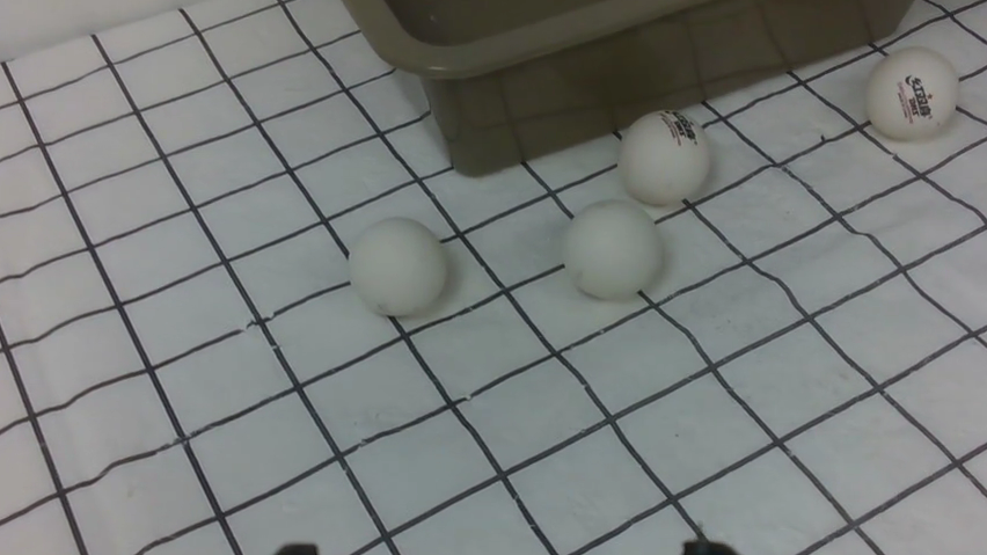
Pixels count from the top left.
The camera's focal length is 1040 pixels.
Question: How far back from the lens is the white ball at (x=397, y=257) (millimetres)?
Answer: roughly 414 mm

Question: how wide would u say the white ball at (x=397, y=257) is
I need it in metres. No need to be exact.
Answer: roughly 0.04 m

